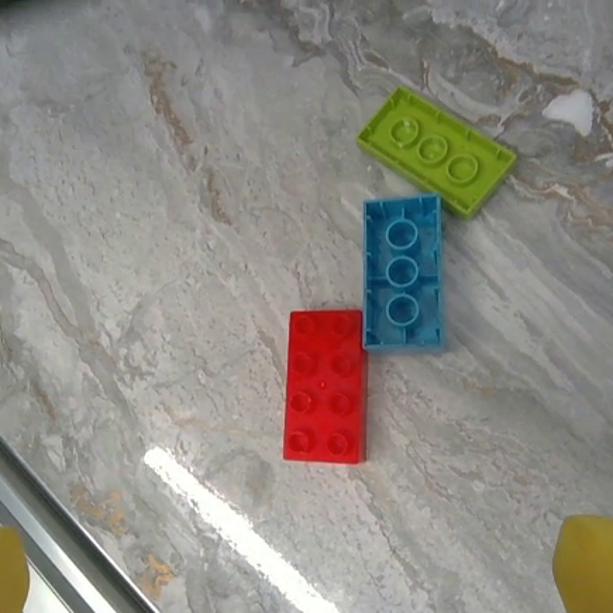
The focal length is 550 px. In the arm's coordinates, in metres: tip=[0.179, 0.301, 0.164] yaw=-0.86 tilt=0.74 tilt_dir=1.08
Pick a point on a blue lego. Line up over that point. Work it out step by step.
Blue lego: pixel (405, 272)
Going straight down, the gripper lands at: (400, 500)
Gap right in the picture ≈ 0.011 m
Gap up in the picture ≈ 0.092 m
Picture right, in the arm's axes = (cos(yaw), sin(yaw)) = (cos(-0.86), sin(-0.86)) = (0.652, -0.758)
Picture up, in the arm's axes = (-sin(yaw), cos(yaw)) = (0.758, 0.652)
Move = gap right × picture right + gap up × picture up = 0.011 × (0.652, -0.758) + 0.092 × (0.758, 0.652) = (0.077, 0.052) m
Target = tip + move = (0.179, 0.301) + (0.077, 0.052) = (0.256, 0.353) m
Length of the move = √(0.077² + 0.052²) = 0.093 m
Lined up before the move (within 0.02 m)? 0.093 ≥ 0.02, so no
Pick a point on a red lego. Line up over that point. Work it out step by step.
Red lego: pixel (324, 385)
Going straight down, the gripper lands at: (400, 500)
Gap right in the picture ≈ -0.025 m
Gap up in the picture ≈ 0.047 m
Picture right, in the arm's axes = (cos(yaw), sin(yaw)) = (cos(-0.86), sin(-0.86)) = (0.652, -0.758)
Picture up, in the arm's axes = (-sin(yaw), cos(yaw)) = (0.758, 0.652)
Move = gap right × picture right + gap up × picture up = -0.025 × (0.652, -0.758) + 0.047 × (0.758, 0.652) = (0.019, 0.050) m
Target = tip + move = (0.179, 0.301) + (0.019, 0.050) = (0.198, 0.351) m
Length of the move = √(0.019² + 0.050²) = 0.053 m
Lined up before the move (within 0.02 m)? 0.053 ≥ 0.02, so no
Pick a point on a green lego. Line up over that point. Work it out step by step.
Green lego: pixel (437, 150)
Going straight down, the gripper lands at: (400, 500)
Gap right in the picture ≈ 0.029 m
Gap up in the picture ≈ 0.150 m
Picture right, in the arm's axes = (cos(yaw), sin(yaw)) = (cos(-0.86), sin(-0.86)) = (0.652, -0.758)
Picture up, in the arm's axes = (-sin(yaw), cos(yaw)) = (0.758, 0.652)
Move = gap right × picture right + gap up × picture up = 0.029 × (0.652, -0.758) + 0.150 × (0.758, 0.652) = (0.133, 0.076) m
Target = tip + move = (0.179, 0.301) + (0.133, 0.076) = (0.312, 0.377) m
Length of the move = √(0.133² + 0.076²) = 0.153 m
Lined up before the move (within 0.02 m)? 0.153 ≥ 0.02, so no
